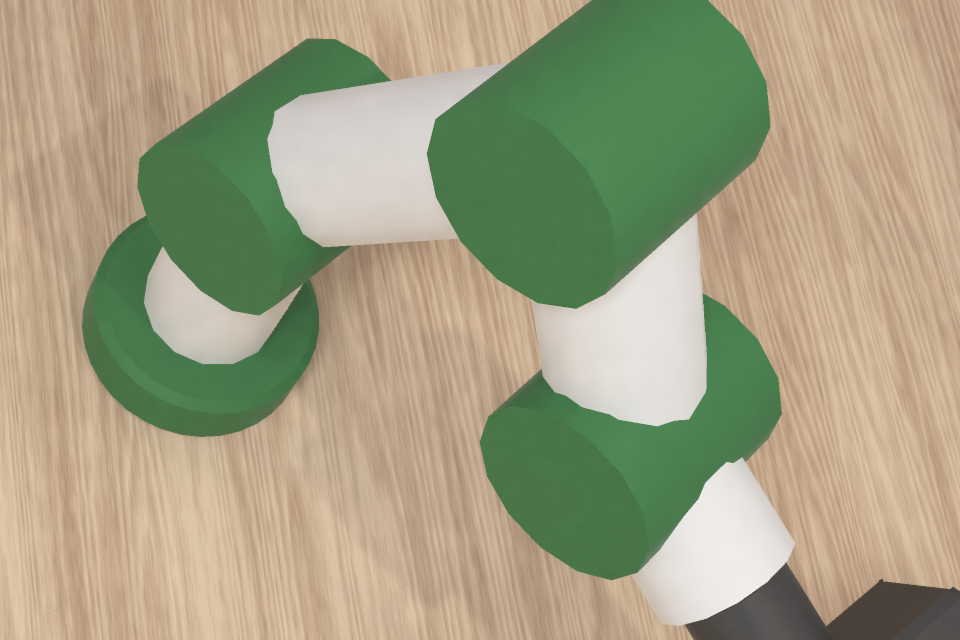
depth reading for the spot at (191, 113) (cm): 103
closer one (the spot at (119, 232), the spot at (860, 141)): spot at (119, 232)
the spot at (935, 402) camera depth (cm): 111
distance camera to the spot at (334, 268) (cm): 102
depth reading for the spot at (933, 544) (cm): 107
